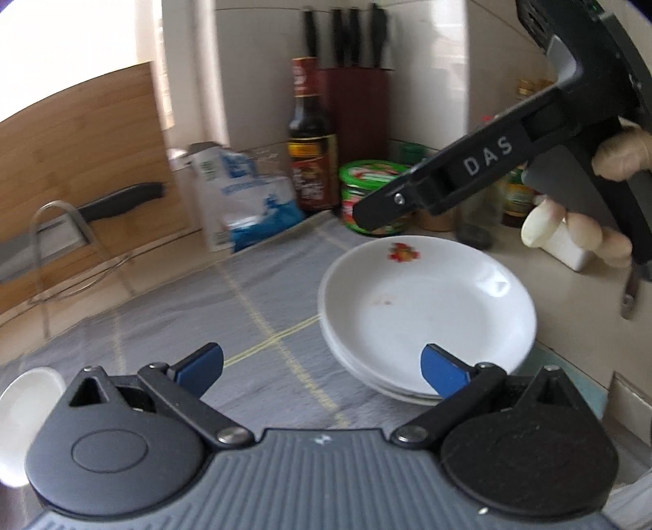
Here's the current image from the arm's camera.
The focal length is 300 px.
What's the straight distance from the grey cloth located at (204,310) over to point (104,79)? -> They're about 0.340 m apart.
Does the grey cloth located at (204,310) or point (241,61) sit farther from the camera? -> Probably point (241,61).
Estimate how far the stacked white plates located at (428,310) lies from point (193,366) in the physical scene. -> approx 0.238 m
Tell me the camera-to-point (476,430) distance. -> About 0.057 m from the camera.
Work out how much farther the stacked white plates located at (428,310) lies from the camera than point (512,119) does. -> by 0.198 m
